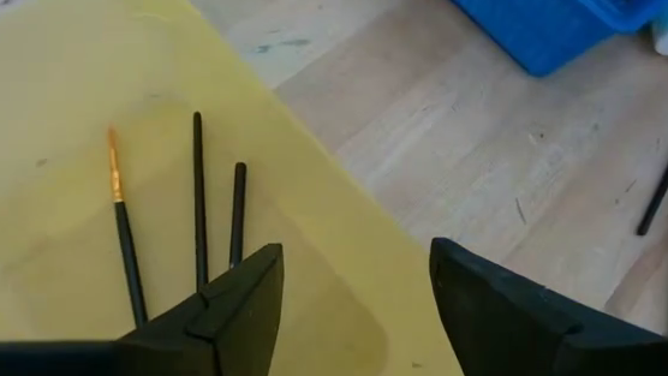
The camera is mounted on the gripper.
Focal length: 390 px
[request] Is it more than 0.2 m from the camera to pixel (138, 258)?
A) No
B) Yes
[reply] A)
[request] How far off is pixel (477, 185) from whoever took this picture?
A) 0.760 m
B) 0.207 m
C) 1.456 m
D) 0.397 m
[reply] B)
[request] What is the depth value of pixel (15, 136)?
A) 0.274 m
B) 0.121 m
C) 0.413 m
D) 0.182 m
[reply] D)
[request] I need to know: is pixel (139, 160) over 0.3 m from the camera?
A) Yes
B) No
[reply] B)
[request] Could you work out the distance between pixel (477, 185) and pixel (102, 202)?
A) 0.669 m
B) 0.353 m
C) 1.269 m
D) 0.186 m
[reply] D)
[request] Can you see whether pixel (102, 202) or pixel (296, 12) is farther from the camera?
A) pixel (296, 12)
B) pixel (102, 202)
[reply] A)
